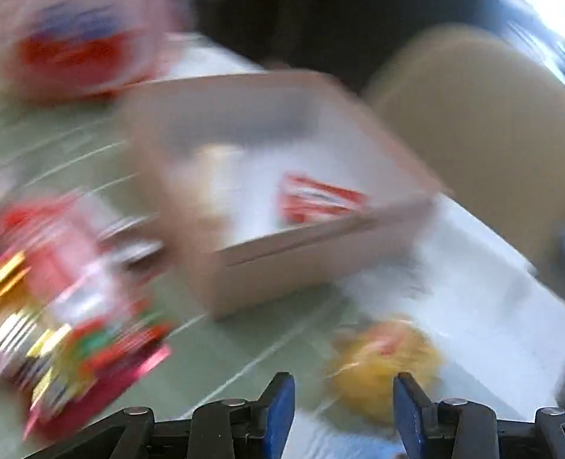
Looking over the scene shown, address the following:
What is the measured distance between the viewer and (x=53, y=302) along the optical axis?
0.233 metres

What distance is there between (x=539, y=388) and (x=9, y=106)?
1.905 ft

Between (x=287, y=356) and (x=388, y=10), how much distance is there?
2.066 m

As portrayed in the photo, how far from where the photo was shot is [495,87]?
0.645 m

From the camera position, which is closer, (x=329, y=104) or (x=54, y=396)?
(x=54, y=396)

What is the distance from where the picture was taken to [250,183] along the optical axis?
392mm

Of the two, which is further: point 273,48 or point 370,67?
point 273,48

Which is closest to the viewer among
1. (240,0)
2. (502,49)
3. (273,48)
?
(502,49)

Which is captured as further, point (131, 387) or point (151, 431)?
point (131, 387)

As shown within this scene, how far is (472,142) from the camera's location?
679 mm

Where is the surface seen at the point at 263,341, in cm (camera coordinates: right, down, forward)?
(-1.3, 7.1, 27.7)

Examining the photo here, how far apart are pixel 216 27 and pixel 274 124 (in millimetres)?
2184

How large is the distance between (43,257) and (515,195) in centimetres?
65.5

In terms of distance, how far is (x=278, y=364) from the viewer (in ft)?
0.877

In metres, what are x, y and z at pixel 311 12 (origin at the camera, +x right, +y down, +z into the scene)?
(0.125, -1.211, 2.255)

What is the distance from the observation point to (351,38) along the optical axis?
2154mm

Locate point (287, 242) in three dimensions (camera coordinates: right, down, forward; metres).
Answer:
(0.003, 0.007, 0.255)

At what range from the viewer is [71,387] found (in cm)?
21.4

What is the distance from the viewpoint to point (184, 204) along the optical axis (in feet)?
0.900

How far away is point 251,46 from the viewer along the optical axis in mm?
2312

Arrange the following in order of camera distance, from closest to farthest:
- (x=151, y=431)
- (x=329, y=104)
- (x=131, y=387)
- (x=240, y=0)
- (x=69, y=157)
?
(x=151, y=431) < (x=131, y=387) < (x=69, y=157) < (x=329, y=104) < (x=240, y=0)

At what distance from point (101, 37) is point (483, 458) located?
438 mm

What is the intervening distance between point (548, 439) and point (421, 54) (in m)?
0.760
